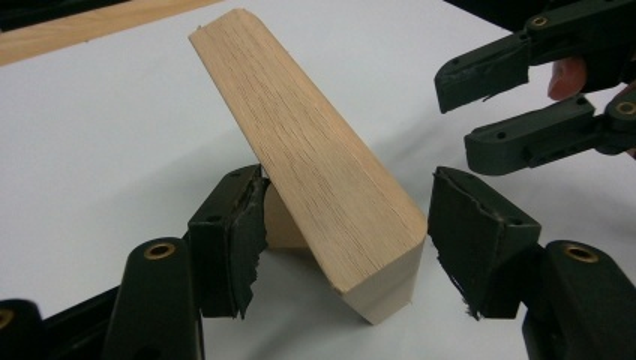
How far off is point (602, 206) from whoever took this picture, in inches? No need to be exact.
10 inches.
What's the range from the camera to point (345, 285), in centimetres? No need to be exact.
8 centimetres.
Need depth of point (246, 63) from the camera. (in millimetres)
117 millimetres.
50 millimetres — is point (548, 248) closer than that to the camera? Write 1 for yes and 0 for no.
0
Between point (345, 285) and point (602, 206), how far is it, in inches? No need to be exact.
11 inches.
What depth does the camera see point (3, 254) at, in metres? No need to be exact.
0.18 metres.
